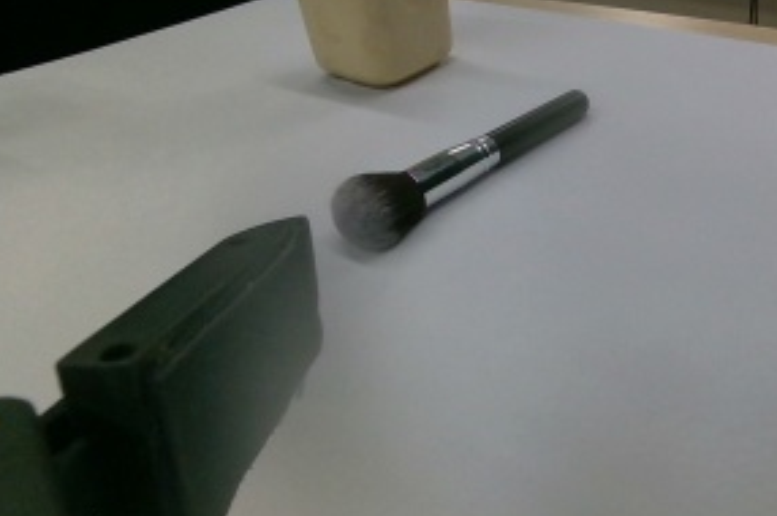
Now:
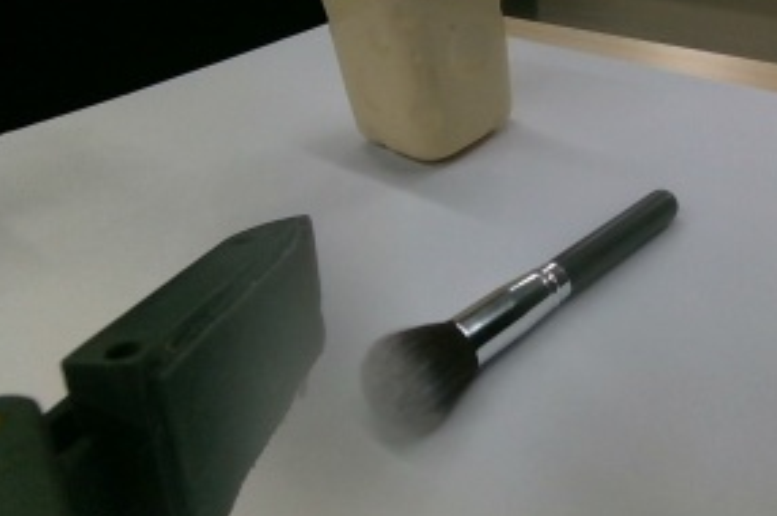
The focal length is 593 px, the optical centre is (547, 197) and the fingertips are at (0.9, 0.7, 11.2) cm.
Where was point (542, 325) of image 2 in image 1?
[476, 183]
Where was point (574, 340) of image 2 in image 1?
[504, 198]
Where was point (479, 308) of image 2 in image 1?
[426, 163]
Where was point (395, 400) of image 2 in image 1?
[359, 218]
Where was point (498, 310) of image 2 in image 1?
[441, 166]
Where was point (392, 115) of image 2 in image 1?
[346, 43]
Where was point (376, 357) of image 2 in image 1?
[343, 189]
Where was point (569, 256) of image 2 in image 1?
[498, 133]
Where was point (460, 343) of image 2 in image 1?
[411, 184]
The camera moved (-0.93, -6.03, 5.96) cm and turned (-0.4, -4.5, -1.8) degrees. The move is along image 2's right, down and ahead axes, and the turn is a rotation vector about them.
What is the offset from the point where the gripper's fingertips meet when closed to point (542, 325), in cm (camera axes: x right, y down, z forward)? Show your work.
Match in image 1: (476, 183)
Lens distortion: small
Without the rotation = (476, 183) rotated by (0.4, 4.5, 1.8) degrees = (523, 177)
Shift in y = 177 - 325 = -148 px
Pixels from centre = 177 - 197 = -20 px
Depth = (focal length · move down - pixels from centre · move ahead) / shift = (593 · (-6.03) - (-20) · 5.96) / (-148) = (-3575.79 - (-119.2)) / (-148) = -3456.59 / (-148) = 23.4 cm
Right of the camera = (x - centre x) · depth / focal length = (542 - 547) · 23.4 / 593 = -0.2 cm
Down from the camera = (y - centre y) · depth / focal length = (325 - 197) · 23.4 / 593 = 5.1 cm
Offset = (right, down, depth) - fingertips = (-0.2, 5.1, 23.4) - (0.9, 0.7, 11.2) = (-1.1, 4.4, 12.2) cm
Is that point where the fingertips would close? no
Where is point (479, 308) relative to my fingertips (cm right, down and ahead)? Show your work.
Match in image 1: (426, 163)
Lens distortion: small
Without the rotation = (426, 163) rotated by (0.4, 4.5, 1.8) degrees = (475, 156)
Shift in y = 156 - 308 = -152 px
Pixels from centre = 156 - 197 = -41 px
Depth = (focal length · move down - pixels from centre · move ahead) / shift = (593 · (-6.03) - (-41) · 5.96) / (-152) = (-3575.79 - (-244.36)) / (-152) = -3331.43 / (-152) = 21.9 cm
Right of the camera = (x - centre x) · depth / focal length = (479 - 547) · 21.9 / 593 = -2.5 cm
Down from the camera = (y - centre y) · depth / focal length = (308 - 197) · 21.9 / 593 = 4.1 cm
Offset = (right, down, depth) - fingertips = (-2.5, 4.1, 21.9) - (0.9, 0.7, 11.2) = (-3.4, 3.4, 10.7) cm
Is that point where the fingertips would close? no
